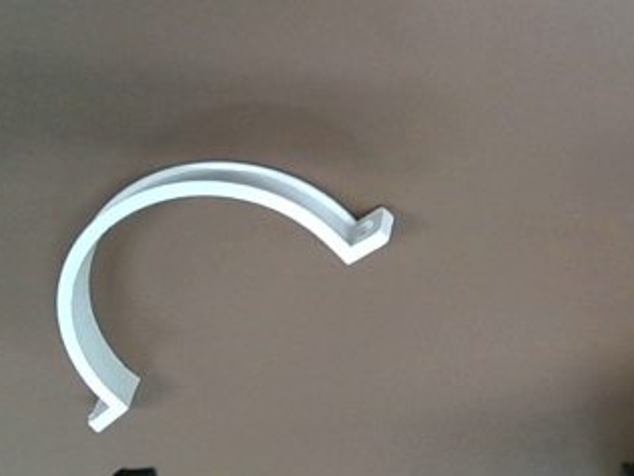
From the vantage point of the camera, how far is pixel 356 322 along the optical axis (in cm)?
42.6

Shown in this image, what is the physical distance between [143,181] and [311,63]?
101 mm

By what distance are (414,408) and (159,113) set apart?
0.711 ft

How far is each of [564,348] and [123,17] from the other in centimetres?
28.3

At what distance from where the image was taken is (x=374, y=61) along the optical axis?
13.94 inches

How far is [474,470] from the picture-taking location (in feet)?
1.553

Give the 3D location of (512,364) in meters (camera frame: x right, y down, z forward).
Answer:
(0.110, 0.071, 0.432)

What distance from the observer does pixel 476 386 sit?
0.442m

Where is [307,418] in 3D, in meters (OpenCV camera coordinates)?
(-0.004, 0.103, 0.461)

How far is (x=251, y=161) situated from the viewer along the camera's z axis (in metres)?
0.384

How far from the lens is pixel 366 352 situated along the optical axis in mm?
435

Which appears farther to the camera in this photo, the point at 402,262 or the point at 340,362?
the point at 340,362

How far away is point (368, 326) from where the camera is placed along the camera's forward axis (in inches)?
16.80

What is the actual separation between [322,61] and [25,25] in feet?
0.429

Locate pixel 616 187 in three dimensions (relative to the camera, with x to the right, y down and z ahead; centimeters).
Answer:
(15.1, -2.5, 37.4)

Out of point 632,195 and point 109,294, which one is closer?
point 632,195

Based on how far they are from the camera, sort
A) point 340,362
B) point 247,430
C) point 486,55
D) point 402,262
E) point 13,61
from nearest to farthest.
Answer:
point 486,55, point 13,61, point 402,262, point 340,362, point 247,430

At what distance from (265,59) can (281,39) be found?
0.012m

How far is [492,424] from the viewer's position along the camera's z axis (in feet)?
1.491

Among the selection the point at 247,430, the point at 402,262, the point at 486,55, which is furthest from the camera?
the point at 247,430

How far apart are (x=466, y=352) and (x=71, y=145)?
229 mm

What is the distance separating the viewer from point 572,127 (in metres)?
0.361

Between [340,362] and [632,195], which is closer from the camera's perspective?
[632,195]
